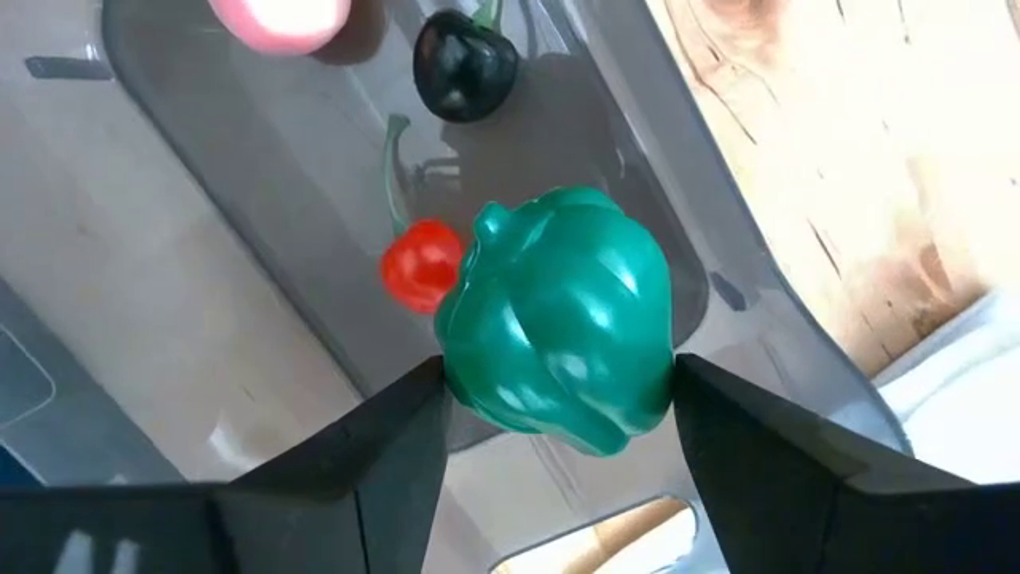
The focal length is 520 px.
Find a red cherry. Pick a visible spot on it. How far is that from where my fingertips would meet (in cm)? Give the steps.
Where the fingertips would meet: pixel (570, 375), depth ≈ 10.9 cm
Red cherry: pixel (418, 262), depth ≈ 14.7 cm
Ahead = object depth − fingertip depth = 14.7 − 10.9 = 3.8 cm
Right of the fingertips ≈ -3.9 cm
Down from the fingertips ≈ -2.6 cm
Straight-line distance = √(ahead² + right² + down²) = √(3.8² + (-3.9)² + (-2.6)²) = 6.0 cm
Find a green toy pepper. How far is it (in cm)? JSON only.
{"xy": [557, 311], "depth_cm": 8.7}
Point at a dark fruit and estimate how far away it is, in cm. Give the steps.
Location: (464, 67)
Edges: (413, 76), (517, 52)
Size in the image = √((517 − 413)² + (76 − 52)²) = 107 px
Actual size ≈ 2.7 cm
Depth = focal length × actual size ÷ size in the image = 520 × 2.7 ÷ 107 = 13.1 cm
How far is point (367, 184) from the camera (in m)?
0.152
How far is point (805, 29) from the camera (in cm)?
13.3
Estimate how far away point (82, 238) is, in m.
0.170
